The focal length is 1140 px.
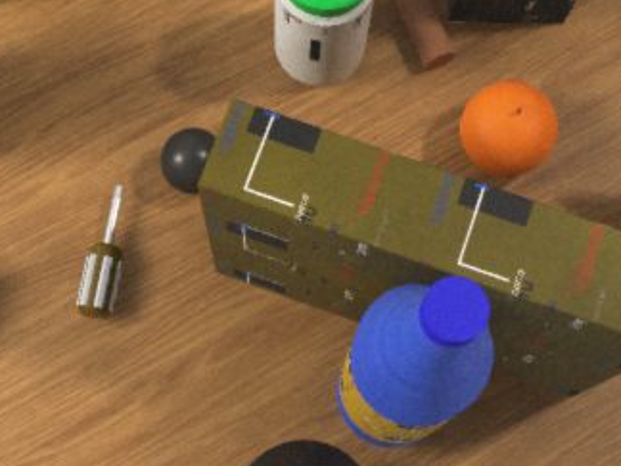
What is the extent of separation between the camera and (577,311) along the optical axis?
611 millimetres

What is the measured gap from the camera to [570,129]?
862mm

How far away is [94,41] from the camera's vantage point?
0.869 metres

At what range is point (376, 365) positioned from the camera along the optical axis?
605mm

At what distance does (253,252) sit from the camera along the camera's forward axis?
72.5 centimetres

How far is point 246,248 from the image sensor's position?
722mm

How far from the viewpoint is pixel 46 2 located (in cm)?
87.6
